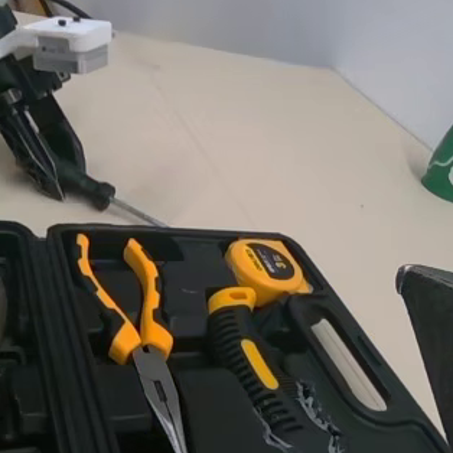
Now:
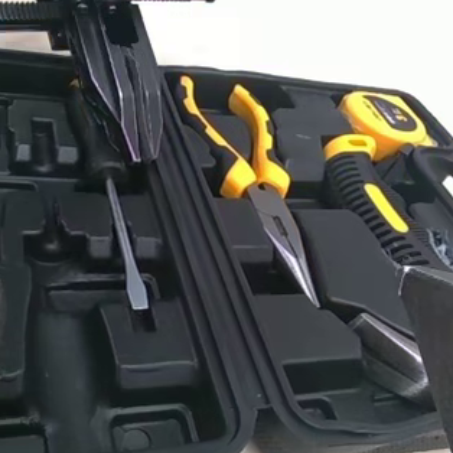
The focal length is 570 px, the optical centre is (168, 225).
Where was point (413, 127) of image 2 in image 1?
[291, 274]
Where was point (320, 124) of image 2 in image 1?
[206, 276]
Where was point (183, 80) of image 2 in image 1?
[79, 238]
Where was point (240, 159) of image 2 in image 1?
[127, 322]
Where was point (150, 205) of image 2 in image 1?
[38, 377]
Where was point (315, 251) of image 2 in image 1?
[190, 417]
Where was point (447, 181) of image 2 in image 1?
[320, 326]
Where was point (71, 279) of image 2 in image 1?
out of view
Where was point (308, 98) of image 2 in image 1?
[196, 248]
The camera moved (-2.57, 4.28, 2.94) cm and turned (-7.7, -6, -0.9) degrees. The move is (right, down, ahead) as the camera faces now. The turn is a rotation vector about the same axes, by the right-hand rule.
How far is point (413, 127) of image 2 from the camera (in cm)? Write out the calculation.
Same point in image 1: (291, 274)
Lens distortion: small
Without the rotation = (291, 274) rotated by (7.7, 6, 0.9) degrees = (355, 200)
Disparity in y = 200 - 127 = 73 px
Pixels from centre = 200 - 225 = -25 px
Depth = (focal length · move down - pixels from centre · move ahead) / disparity = (570 · 4.28 - (-25) · 2.94) / 73 = (2439.6 - (-73.5)) / 73 = 2513.1 / 73 = 34.4 cm
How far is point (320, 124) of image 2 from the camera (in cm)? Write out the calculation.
Same point in image 1: (206, 276)
Lens distortion: small
Without the rotation = (206, 276) rotated by (7.7, 6, 0.9) degrees = (266, 200)
Disparity in y = 200 - 124 = 76 px
Pixels from centre = 200 - 225 = -25 px
Depth = (focal length · move down - pixels from centre · move ahead) / disparity = (570 · 4.28 - (-25) · 2.94) / 76 = (2439.6 - (-73.5)) / 76 = 2513.1 / 76 = 33.1 cm
